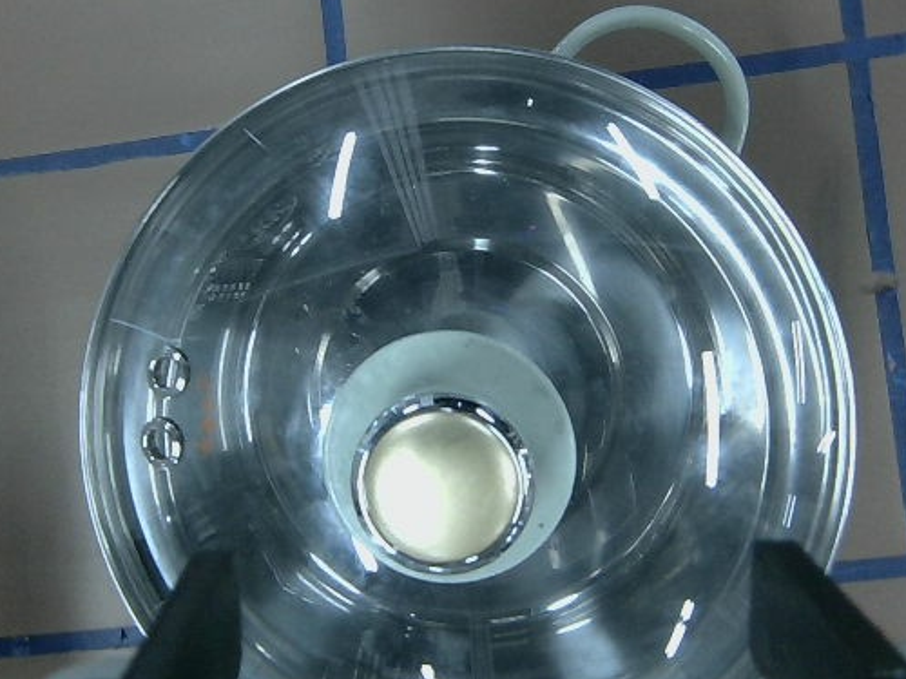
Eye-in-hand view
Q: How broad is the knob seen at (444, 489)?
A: Around 6.6 cm.
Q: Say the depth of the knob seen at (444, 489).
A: Around 20.0 cm.
